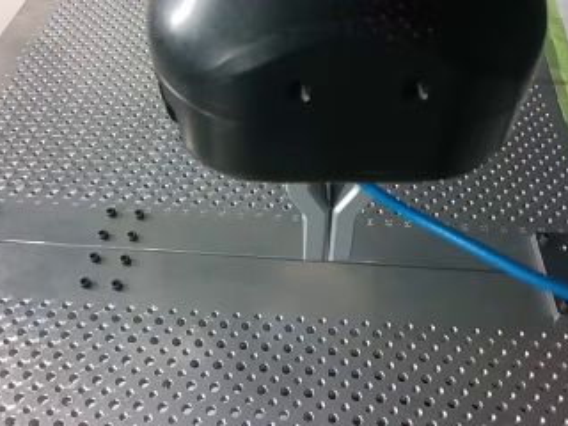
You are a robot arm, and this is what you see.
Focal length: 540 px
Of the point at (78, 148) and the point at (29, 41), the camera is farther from the point at (29, 41).
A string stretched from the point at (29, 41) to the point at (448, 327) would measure 69.7 centimeters.
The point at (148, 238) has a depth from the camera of 55.7 centimeters.
